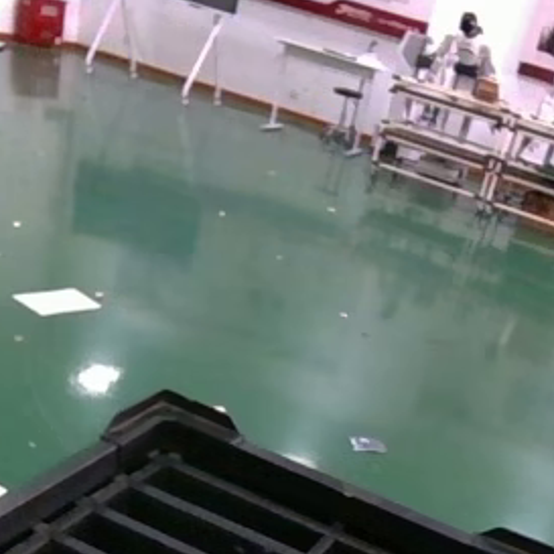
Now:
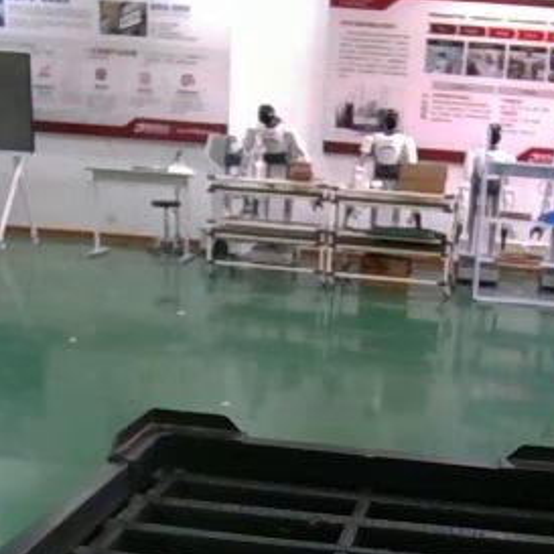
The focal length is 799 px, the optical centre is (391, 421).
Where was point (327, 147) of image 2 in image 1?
[523, 69]
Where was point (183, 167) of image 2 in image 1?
[373, 59]
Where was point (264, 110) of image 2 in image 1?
[467, 18]
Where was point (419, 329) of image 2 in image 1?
out of view
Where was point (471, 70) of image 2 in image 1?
out of view
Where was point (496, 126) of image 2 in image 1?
out of view
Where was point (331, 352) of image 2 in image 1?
[464, 285]
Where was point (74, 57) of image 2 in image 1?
out of view
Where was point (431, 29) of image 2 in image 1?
out of view
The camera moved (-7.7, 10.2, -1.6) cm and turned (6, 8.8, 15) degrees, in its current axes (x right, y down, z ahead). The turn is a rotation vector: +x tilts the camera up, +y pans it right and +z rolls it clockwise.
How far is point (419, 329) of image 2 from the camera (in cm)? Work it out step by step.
In image 1: out of view, so can't triangulate
Depth ≈ 496.0 cm
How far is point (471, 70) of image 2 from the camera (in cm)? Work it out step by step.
In image 1: out of view, so can't triangulate
Depth ≈ 627.4 cm
